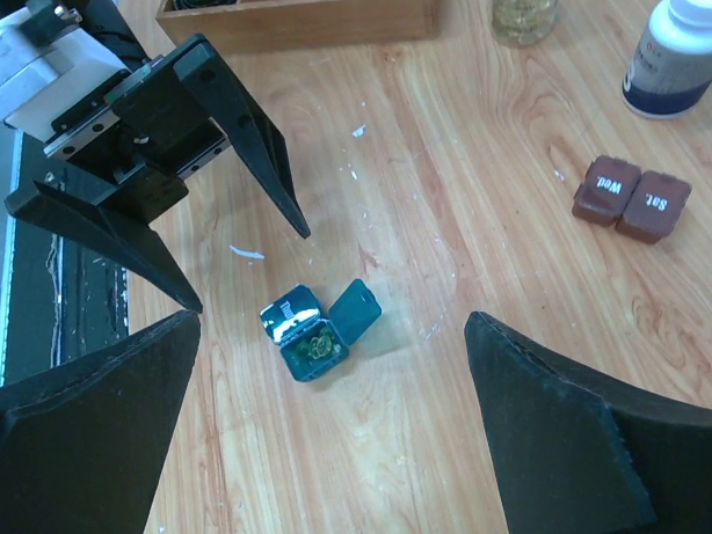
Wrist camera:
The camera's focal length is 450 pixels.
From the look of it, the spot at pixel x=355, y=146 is 37.2 cm from the camera.
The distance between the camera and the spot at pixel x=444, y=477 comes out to 27.2 cm.
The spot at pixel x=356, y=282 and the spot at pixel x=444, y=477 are 13.0 cm apart.
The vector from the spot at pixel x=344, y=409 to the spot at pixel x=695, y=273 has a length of 23.6 cm.
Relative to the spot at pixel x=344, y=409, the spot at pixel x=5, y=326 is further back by 8.9 cm.
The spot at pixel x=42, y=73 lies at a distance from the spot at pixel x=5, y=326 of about 30.7 cm.
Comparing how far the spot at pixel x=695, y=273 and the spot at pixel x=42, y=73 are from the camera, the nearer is the spot at pixel x=42, y=73.
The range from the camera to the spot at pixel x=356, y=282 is 28.2 cm.
